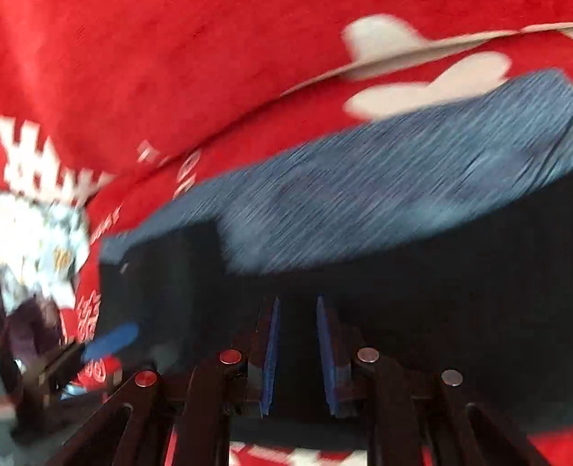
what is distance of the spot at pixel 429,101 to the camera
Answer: I'd say 14.7 centimeters.
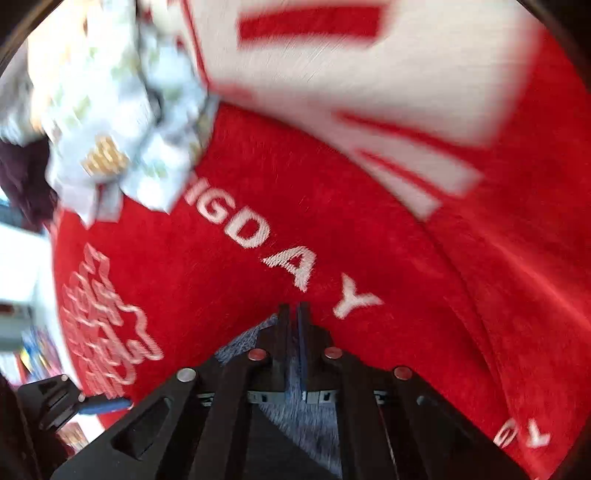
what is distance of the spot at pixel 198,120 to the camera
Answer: I'd say 14.4 centimeters.
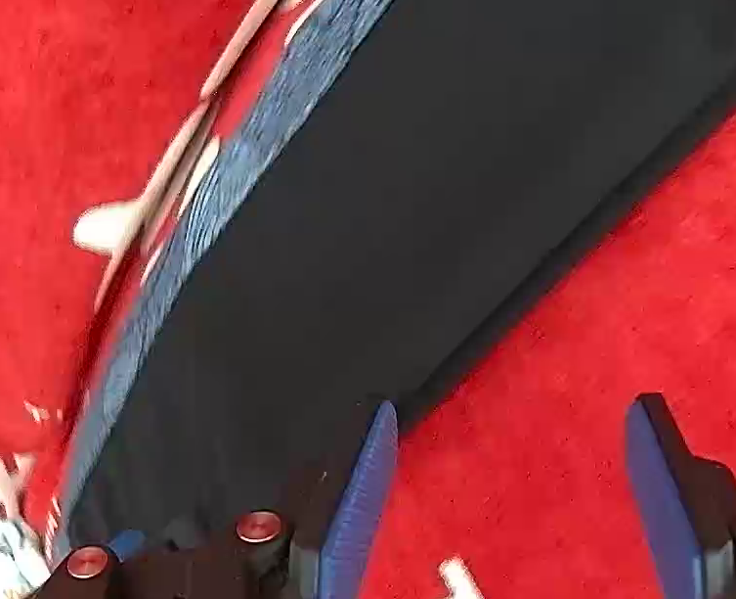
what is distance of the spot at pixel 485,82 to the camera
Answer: I'd say 17.1 centimeters.
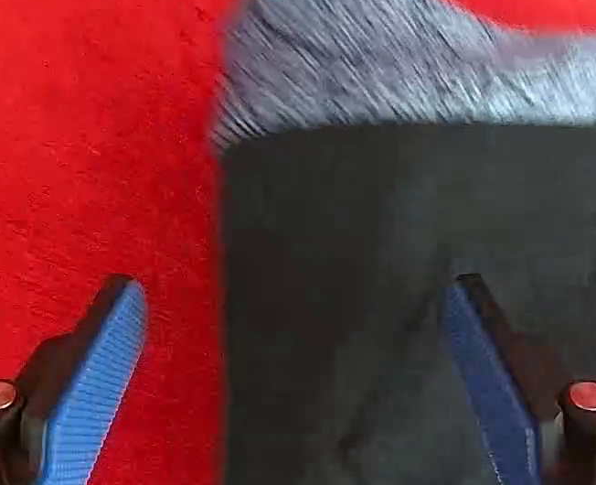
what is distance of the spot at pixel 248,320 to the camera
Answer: I'd say 14.5 centimeters.
